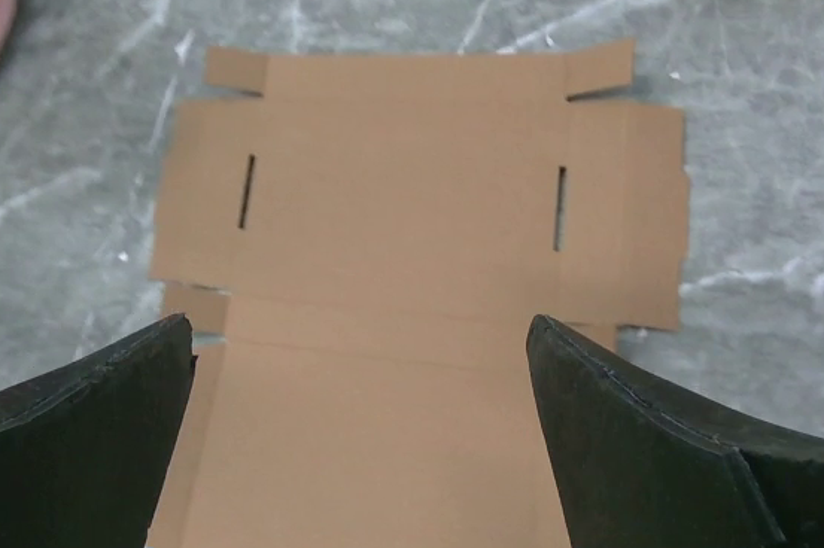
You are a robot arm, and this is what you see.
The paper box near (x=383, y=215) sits 22 cm from the gripper's fingertips.
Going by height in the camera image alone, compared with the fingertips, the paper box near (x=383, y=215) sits higher.
